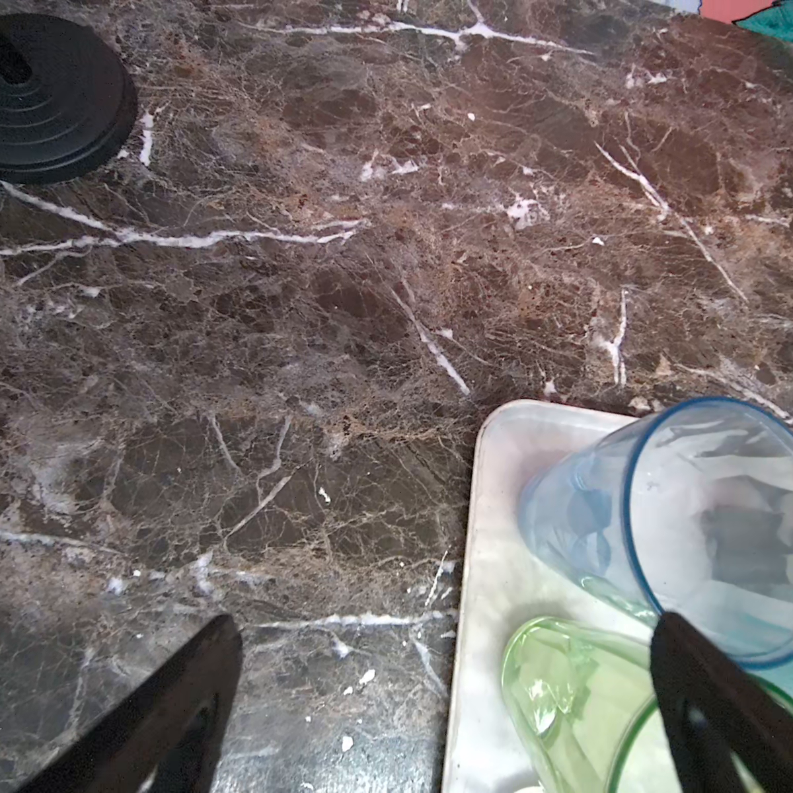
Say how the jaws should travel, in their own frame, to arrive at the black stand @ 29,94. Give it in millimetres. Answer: left by 255, up by 113, forward by 257
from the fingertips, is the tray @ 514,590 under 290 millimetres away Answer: yes
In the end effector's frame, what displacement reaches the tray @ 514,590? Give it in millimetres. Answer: right by 43, down by 136, forward by 124
